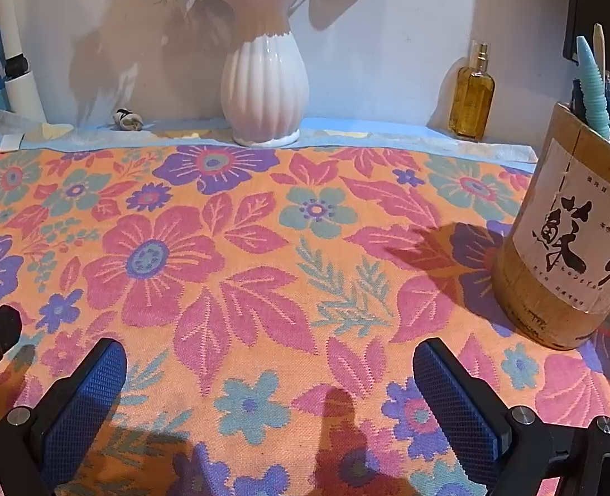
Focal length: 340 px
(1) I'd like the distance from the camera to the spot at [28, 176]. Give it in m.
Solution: 0.282 metres
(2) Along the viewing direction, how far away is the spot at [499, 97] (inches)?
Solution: 16.0 inches
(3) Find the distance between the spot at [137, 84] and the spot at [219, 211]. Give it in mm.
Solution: 295 millimetres
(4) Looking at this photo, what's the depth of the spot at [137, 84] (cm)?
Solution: 39.5 centimetres
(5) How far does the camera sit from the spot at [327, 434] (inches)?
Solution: 5.3 inches
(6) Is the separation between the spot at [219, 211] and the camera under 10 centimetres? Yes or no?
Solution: no
